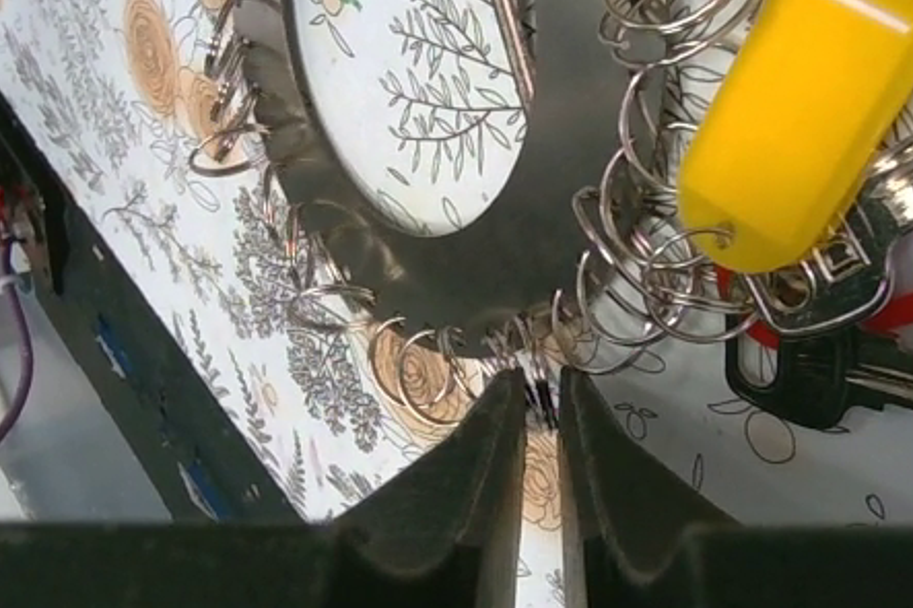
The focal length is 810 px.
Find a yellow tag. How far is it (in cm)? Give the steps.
Pixel: (839, 50)
Opposite edges: (746, 44), (889, 126)
Span in the image = √((889 - 746)² + (126 - 44)²) = 165 px
True span ≈ 2.0 cm
Distance = focal length · true span / span in the image = 810 · 2.0 / 165 = 9.8 cm
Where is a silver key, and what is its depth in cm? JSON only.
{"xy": [839, 287], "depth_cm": 10.8}
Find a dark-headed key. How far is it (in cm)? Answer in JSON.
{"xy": [843, 369], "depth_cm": 11.3}
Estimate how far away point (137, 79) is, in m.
0.274
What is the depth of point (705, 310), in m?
0.131
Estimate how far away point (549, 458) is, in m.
0.171
